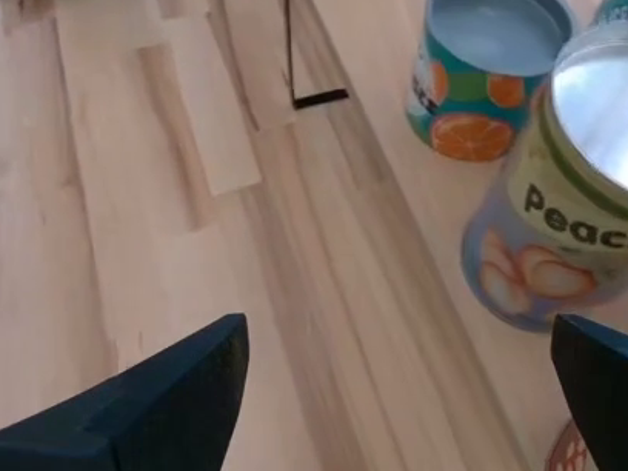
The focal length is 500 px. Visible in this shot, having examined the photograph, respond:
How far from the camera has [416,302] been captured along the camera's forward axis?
36.1 centimetres

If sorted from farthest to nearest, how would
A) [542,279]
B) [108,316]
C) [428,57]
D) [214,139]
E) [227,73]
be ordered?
[227,73] > [214,139] > [108,316] > [428,57] > [542,279]

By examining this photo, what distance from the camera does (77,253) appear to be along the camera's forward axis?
383 mm

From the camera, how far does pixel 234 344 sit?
97 mm

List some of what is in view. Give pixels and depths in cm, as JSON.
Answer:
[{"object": "orange-labelled can", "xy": [479, 59], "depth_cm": 19.6}]

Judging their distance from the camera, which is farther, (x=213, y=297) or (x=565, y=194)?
(x=213, y=297)

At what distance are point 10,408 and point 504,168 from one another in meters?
0.334

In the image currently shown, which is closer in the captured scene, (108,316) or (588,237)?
(588,237)

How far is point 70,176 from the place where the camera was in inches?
16.34

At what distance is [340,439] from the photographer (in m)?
0.319

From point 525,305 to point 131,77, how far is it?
404 millimetres

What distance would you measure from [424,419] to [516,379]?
0.147 m

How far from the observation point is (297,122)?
0.439m

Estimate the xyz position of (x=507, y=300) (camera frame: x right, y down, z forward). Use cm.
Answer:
(7.6, 2.6, 18.9)

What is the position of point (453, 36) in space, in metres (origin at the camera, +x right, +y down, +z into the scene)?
(0.057, -0.082, 0.203)

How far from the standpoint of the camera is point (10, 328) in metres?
0.358

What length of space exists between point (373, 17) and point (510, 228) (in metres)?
0.175

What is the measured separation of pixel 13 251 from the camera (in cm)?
38.5
